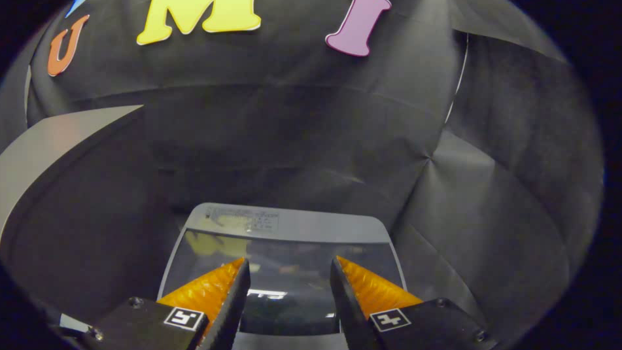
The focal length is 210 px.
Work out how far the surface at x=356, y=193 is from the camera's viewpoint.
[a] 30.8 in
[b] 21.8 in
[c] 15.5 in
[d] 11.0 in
a
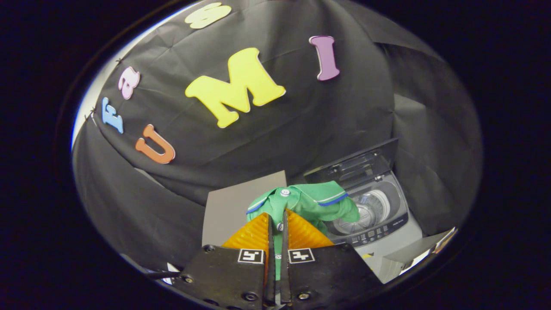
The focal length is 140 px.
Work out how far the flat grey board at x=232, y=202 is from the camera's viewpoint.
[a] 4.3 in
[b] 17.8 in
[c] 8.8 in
b
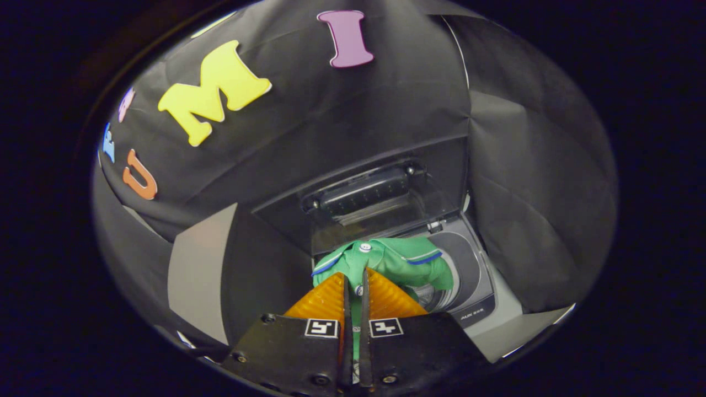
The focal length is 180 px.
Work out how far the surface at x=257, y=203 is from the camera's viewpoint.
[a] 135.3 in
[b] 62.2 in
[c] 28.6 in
c
